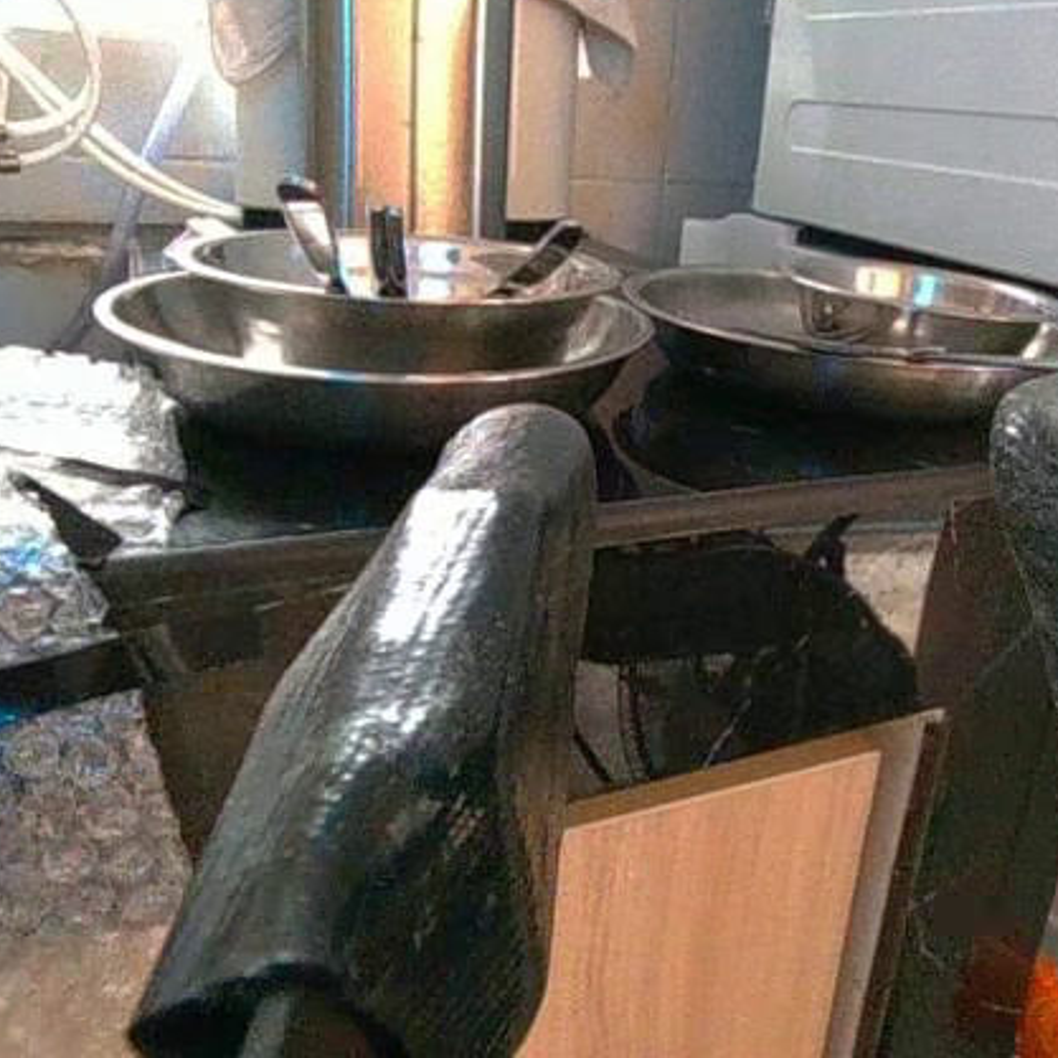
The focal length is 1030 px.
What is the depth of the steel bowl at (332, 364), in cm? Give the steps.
True size ~ 13.8 cm
Edge pixels: (135, 354), (612, 379)
Size in the image = sqrt((612 - 135)**2 + (379 - 354)**2) = 478 px
Distance from the camera = focal length * true size / size in the image = 1030 * 13.8 / 478 = 29.7 cm
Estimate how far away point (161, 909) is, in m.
0.227
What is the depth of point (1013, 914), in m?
0.449
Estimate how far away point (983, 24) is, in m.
0.527
